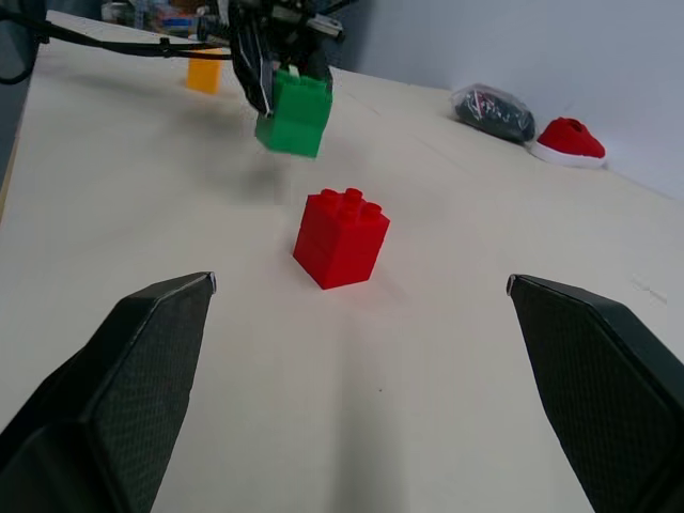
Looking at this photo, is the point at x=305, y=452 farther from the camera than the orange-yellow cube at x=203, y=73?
no
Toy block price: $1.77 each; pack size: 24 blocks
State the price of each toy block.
$1.77 each
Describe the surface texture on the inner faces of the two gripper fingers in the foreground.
Fine grid-like texture
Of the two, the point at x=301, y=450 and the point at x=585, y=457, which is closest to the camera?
the point at x=585, y=457
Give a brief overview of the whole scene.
A gripper with two black fingers is open over a pale tabletop, with a red toy block standing between them. Farther back, another black gripper is at a green block, and an orange block sits behind it. A dark bundle in clear plastic and a red and white hat lie near the wall on the right.
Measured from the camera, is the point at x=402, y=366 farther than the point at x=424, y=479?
yes
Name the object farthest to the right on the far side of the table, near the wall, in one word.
Hat
